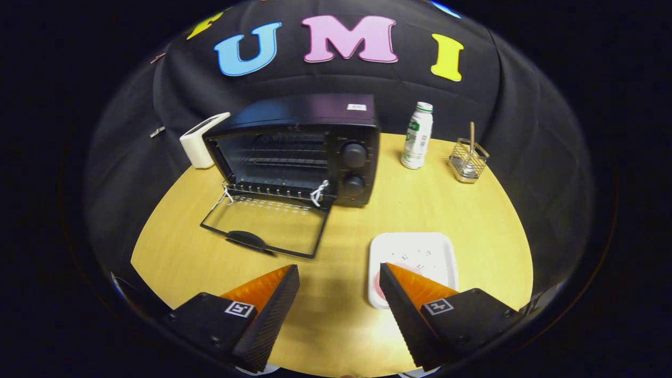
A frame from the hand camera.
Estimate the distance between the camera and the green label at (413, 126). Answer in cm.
Around 37.7 cm.
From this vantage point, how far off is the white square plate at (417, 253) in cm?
That's 26.7 cm.
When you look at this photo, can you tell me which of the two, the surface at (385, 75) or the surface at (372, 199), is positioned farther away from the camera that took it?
The surface at (385, 75) is more distant.
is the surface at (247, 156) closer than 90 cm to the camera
yes
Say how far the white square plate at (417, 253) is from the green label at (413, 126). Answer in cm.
roughly 33.1 cm
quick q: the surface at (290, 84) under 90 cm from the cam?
yes
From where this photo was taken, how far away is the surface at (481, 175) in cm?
Depth: 42.0 cm.
